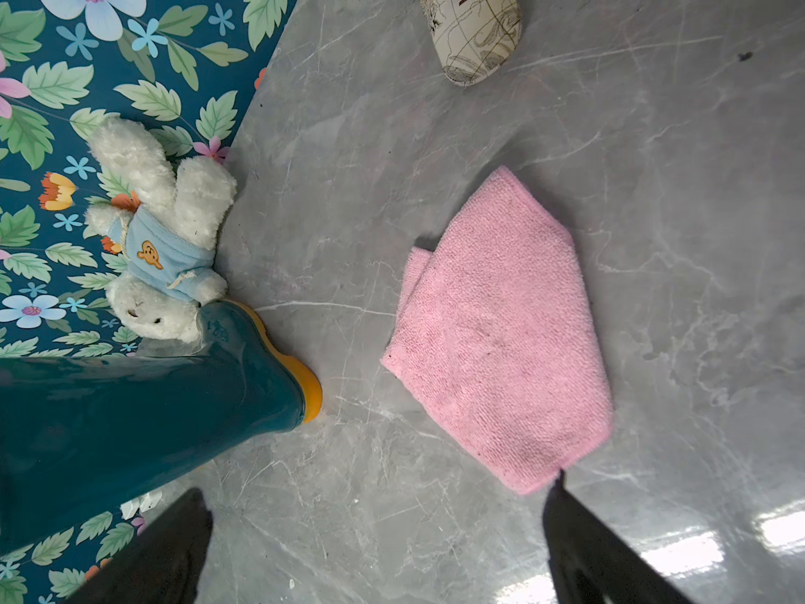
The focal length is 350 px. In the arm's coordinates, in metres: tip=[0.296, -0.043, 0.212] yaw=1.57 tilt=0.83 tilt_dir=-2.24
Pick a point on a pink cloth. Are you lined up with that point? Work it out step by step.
Pink cloth: at (493, 352)
Where the gripper would land if lowered straight down: (546, 393)
Error right in the image ≈ -0.033 m
Error up in the image ≈ 0.024 m
Image right, in the arm's axes = (cos(yaw), sin(yaw)) = (cos(1.57), sin(1.57)) = (0.001, 1.000)
Image up, in the arm's axes = (-sin(yaw), cos(yaw)) = (-1.000, 0.001)
Move = error right * image right + error up * image up = -0.033 * (0.001, 1.000) + 0.024 * (-1.000, 0.001) = (-0.024, -0.033) m
Target = tip + move = (0.296, -0.043) + (-0.024, -0.033) = (0.272, -0.076) m
Distance to move = sqrt((-0.024)^2 + (-0.033)^2) = 0.041 m
Lined up (within 0.02 m)? 0.041 >= 0.02, so no
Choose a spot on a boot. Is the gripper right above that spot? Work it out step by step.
Boot: at (74, 433)
Where the gripper would land if lowered straight down: (546, 393)
Error right in the image ≈ -0.229 m
Error up in the image ≈ -0.025 m
Image right, in the arm's axes = (cos(yaw), sin(yaw)) = (cos(1.57), sin(1.57)) = (0.001, 1.000)
Image up, in the arm's axes = (-sin(yaw), cos(yaw)) = (-1.000, 0.001)
Move = error right * image right + error up * image up = -0.229 * (0.001, 1.000) + (-0.025) * (-1.000, 0.001) = (0.025, -0.229) m
Target = tip + move = (0.296, -0.043) + (0.025, -0.229) = (0.321, -0.272) m
Distance to move = sqrt(0.025^2 + (-0.229)^2) = 0.230 m
Lined up (within 0.02 m)? 0.230 >= 0.02, so no
